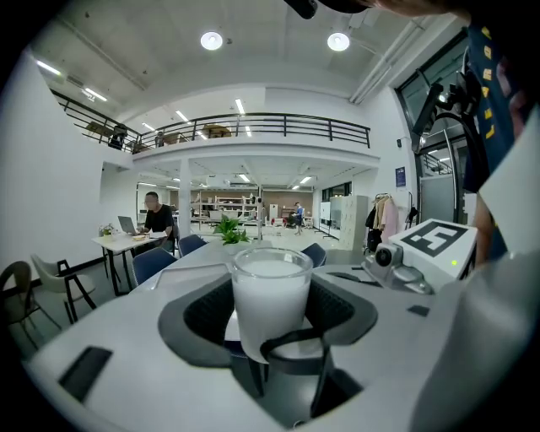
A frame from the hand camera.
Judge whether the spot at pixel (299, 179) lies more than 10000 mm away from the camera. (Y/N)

N

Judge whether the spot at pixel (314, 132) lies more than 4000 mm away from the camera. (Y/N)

N

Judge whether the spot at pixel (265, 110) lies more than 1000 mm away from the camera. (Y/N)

Y

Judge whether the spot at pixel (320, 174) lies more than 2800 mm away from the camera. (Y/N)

Y

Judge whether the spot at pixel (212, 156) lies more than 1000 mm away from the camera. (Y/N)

Y

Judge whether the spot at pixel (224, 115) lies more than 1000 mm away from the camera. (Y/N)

Y

